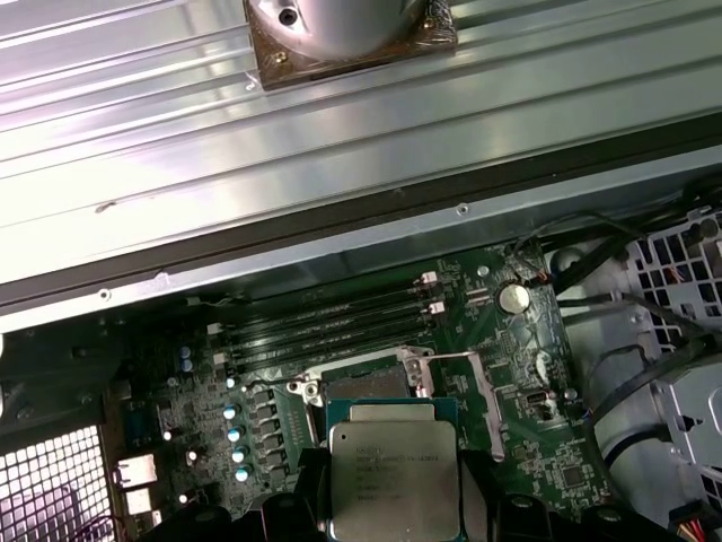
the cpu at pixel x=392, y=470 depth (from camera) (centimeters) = 14.2
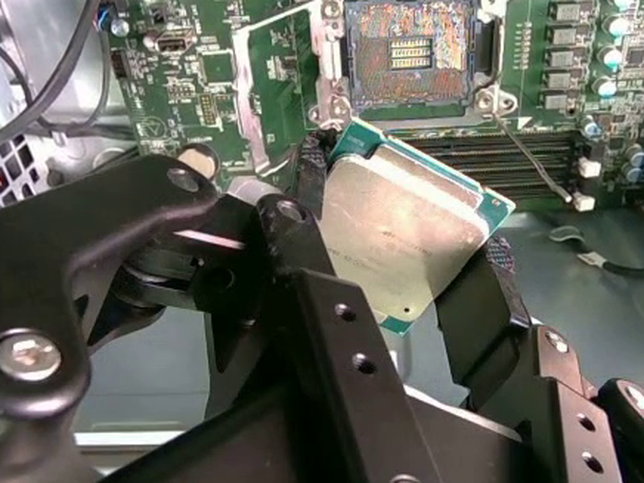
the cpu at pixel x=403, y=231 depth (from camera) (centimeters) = 14.3
